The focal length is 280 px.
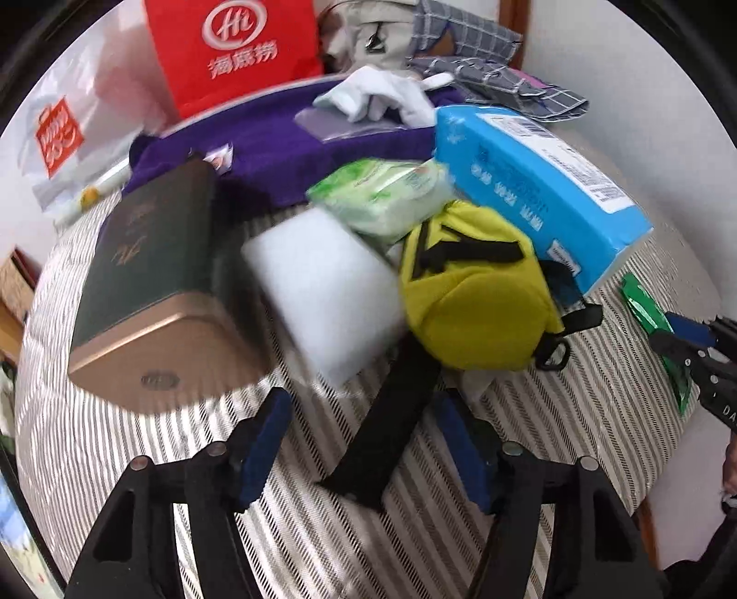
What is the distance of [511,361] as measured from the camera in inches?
3.74

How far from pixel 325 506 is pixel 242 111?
384 mm

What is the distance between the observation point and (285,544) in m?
0.090

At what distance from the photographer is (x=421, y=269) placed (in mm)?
108

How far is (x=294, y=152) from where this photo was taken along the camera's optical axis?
0.157m

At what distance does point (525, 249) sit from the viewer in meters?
0.114

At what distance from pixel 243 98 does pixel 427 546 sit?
449mm

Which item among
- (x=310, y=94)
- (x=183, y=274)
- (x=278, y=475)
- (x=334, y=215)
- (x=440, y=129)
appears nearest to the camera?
(x=183, y=274)

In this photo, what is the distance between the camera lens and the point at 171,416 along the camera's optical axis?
4.56 inches

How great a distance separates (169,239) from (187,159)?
238mm

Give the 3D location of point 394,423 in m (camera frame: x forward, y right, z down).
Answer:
(0.113, 0.013, 0.043)

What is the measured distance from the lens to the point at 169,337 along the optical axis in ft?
0.248

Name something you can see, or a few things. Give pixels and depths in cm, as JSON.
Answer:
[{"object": "purple towel", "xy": [276, 148], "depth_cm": 22.3}, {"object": "white foam block", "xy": [322, 286], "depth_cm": 11.2}, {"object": "blue tissue pack", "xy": [529, 184], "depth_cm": 12.5}, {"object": "striped bedcover", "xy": [575, 415], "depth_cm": 11.1}, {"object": "white glove", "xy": [382, 97], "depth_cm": 19.8}, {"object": "yellow pouch", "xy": [469, 300], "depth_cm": 8.9}]

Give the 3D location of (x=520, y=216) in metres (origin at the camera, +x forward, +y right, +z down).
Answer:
(0.144, 0.094, -0.062)

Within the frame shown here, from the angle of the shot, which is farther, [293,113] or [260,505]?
[293,113]

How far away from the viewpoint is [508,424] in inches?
4.45

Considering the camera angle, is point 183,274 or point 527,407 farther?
point 527,407

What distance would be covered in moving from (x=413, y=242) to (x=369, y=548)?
135mm
